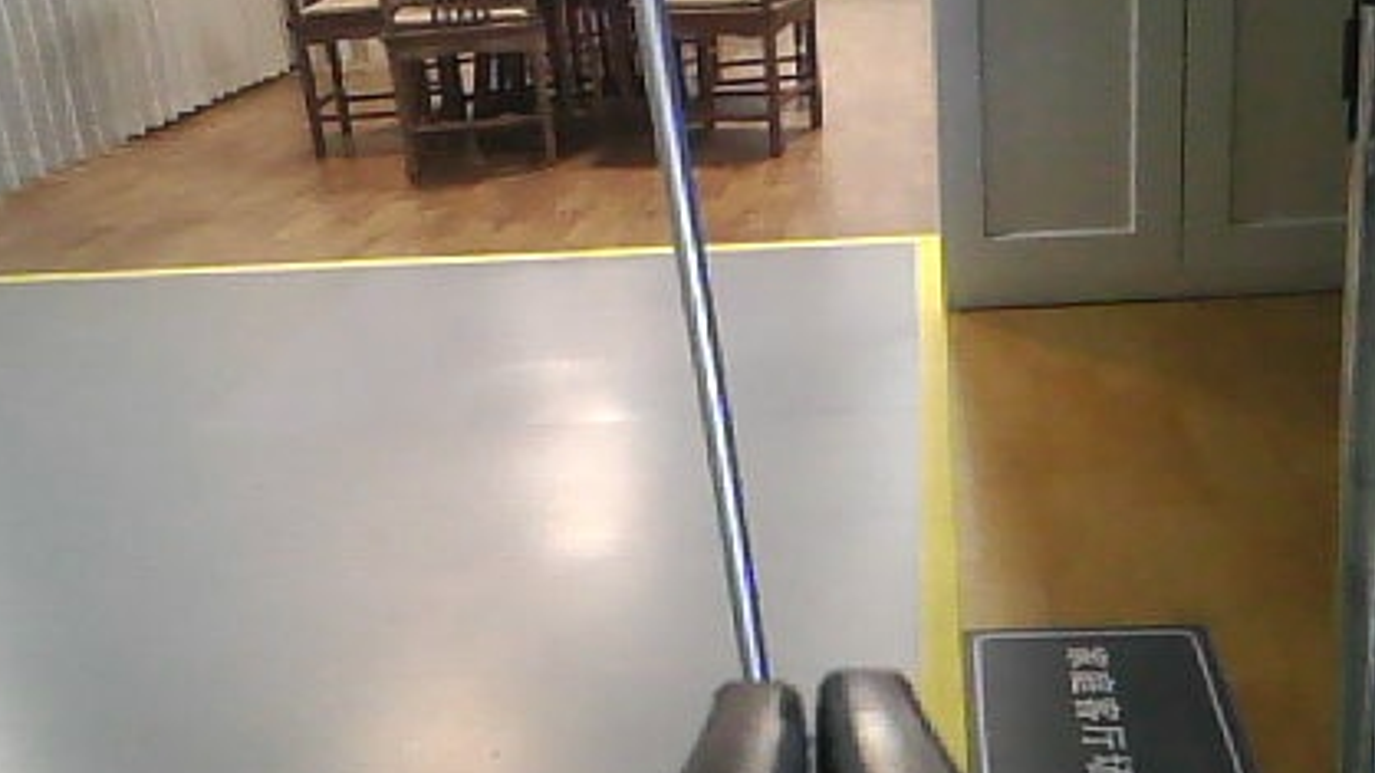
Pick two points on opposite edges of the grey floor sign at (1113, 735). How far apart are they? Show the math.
True size: about 28.9 cm
Endpoints: (978, 735), (1238, 735)
Size in the image = 1238 - 978 = 260 px
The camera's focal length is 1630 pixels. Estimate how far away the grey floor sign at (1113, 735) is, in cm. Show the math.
Depth = focal length * true size / size in the image = 1630 * 28.9 / 260 = 181.2 cm
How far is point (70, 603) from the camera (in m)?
2.388
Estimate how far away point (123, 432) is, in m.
3.056
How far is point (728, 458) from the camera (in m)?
1.316
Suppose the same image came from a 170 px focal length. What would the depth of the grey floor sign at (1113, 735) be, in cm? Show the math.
Depth = focal length * true size / size in the image = 170 * 28.9 / 260 = 18.9 cm
